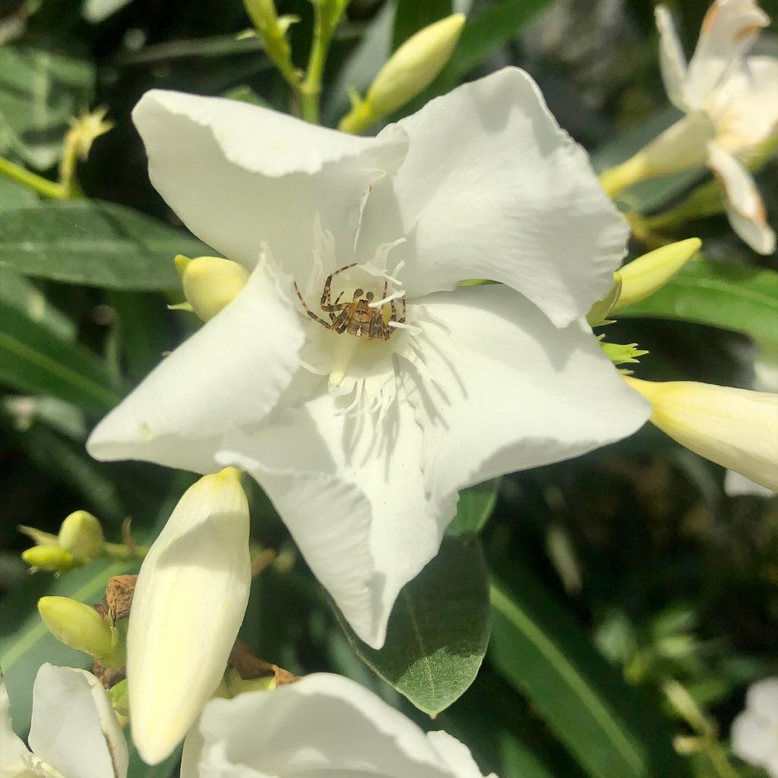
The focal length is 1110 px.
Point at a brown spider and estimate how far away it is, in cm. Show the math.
Pixel: (355, 312)
Opposite edges: (295, 291), (403, 323)
Apparent span = √((403 - 295)² + (323 - 291)²) = 113 px
Actual span ≈ 1.1 cm
Distance = focal length · actual span / apparent span = 1110 · 1.1 / 113 = 10.8 cm
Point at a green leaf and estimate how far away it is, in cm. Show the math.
Pixel: (436, 629)
Opposite edges: (407, 696), (474, 539)
Apparent span = √((474 - 407)² + (696 - 539)²) = 171 px
Actual span ≈ 1.6 cm
Distance = focal length · actual span / apparent span = 1110 · 1.6 / 171 = 10.4 cm
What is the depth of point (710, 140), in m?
0.14
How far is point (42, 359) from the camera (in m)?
0.14
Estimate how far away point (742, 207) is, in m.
0.13
